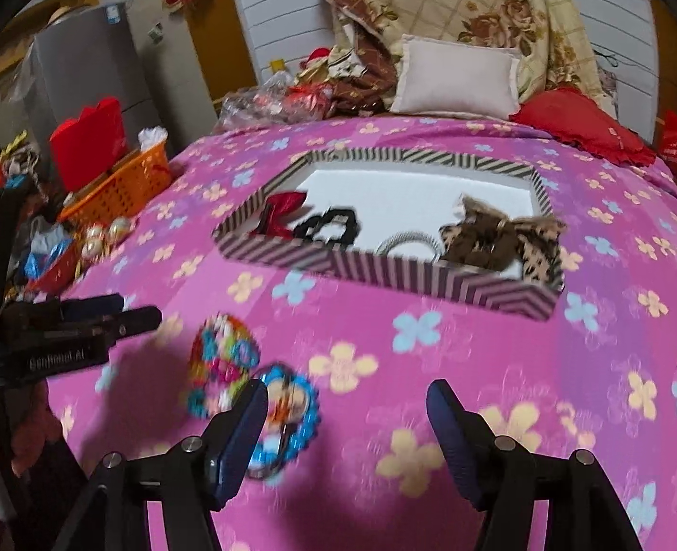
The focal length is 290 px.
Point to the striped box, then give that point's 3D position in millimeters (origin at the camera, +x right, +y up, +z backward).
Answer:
[340,258], at (1, 14, -235)

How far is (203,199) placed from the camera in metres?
0.479

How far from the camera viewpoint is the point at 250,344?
0.683 ft

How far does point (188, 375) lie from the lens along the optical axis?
209 mm

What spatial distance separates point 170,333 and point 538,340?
1.044ft

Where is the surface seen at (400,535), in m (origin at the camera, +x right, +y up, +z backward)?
(0.032, -0.133, -0.105)

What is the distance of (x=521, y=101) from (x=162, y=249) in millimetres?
1067

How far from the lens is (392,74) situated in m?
0.836

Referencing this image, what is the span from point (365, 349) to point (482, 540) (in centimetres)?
16.4

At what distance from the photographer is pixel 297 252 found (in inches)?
9.94

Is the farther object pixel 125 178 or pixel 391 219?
pixel 125 178

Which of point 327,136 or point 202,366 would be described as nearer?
point 202,366

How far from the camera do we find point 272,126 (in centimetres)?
85.7

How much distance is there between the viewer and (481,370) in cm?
16.9

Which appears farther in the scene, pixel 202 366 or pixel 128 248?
pixel 128 248

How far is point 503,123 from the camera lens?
511mm

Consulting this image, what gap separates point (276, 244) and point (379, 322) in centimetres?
11.4

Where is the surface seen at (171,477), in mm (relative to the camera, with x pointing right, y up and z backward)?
(-44, -50, -53)
